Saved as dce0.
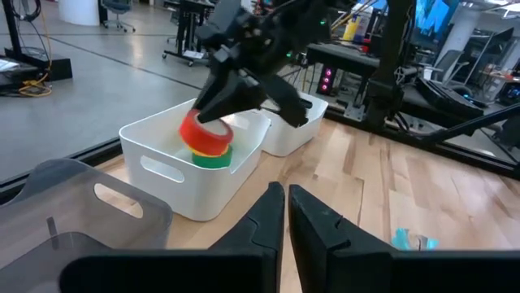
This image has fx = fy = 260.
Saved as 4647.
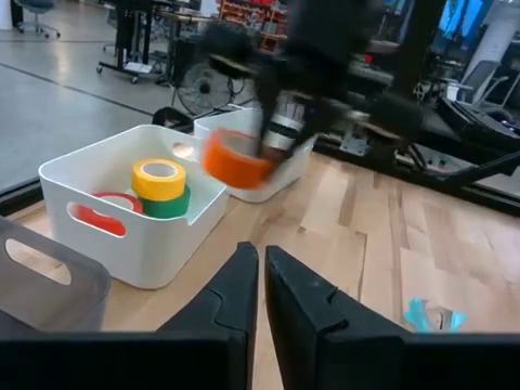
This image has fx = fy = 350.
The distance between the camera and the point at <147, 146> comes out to 44.7 centimeters.
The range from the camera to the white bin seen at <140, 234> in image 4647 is 27.7 centimeters.
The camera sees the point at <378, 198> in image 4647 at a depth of 61.6 centimeters.
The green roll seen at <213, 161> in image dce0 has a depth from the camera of 39.3 centimeters.
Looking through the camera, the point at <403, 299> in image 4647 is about 39.6 centimeters away.
